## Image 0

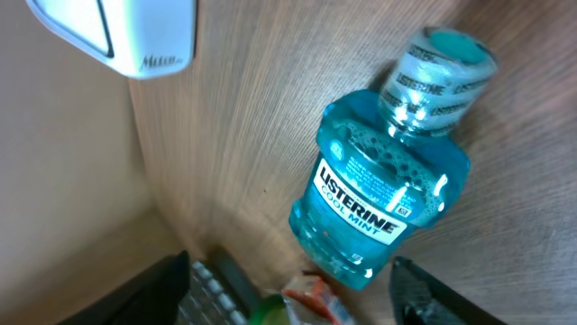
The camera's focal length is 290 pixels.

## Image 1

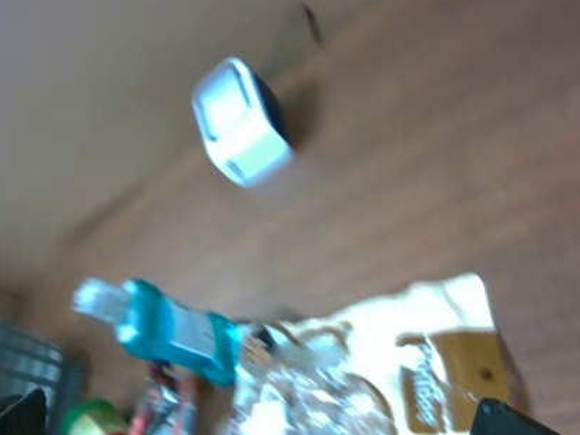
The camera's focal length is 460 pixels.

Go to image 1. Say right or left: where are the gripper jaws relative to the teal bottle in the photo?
right
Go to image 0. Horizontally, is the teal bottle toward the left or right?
right
